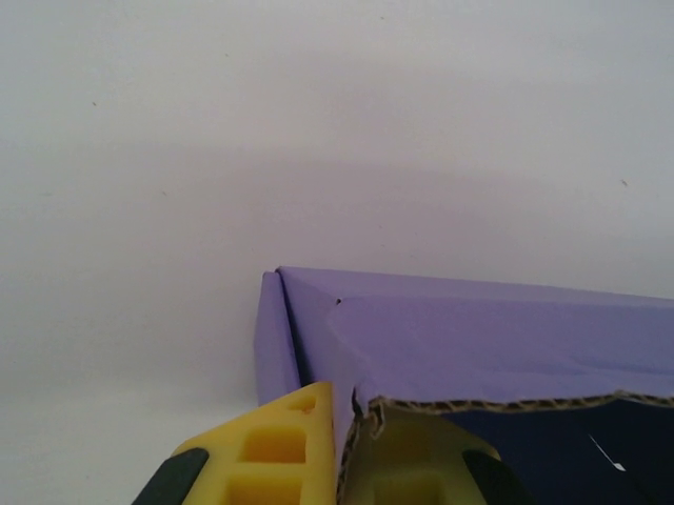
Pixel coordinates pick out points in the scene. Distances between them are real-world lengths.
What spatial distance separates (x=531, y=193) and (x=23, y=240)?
27.8cm

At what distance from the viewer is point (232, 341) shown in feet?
0.60

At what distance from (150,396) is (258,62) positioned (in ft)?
0.62

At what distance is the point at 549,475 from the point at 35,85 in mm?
318

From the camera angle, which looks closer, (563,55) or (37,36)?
(37,36)

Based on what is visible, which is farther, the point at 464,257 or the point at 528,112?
the point at 528,112

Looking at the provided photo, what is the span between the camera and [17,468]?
14.9 cm

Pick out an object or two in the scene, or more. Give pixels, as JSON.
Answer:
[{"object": "paper box", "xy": [474, 337]}]

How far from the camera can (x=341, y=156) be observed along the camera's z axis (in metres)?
0.23

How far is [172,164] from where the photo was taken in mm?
206

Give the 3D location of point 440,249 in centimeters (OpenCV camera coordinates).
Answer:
(6.0, -0.2, 23.1)

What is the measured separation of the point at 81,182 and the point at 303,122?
0.12 m

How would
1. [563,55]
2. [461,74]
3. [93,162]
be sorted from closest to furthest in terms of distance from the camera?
[93,162]
[461,74]
[563,55]

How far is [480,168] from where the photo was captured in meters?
0.26

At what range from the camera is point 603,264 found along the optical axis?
261mm

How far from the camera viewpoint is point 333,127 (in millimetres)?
240

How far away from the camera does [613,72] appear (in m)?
0.34

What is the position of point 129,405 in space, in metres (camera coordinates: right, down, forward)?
(-0.082, 0.062, 0.165)
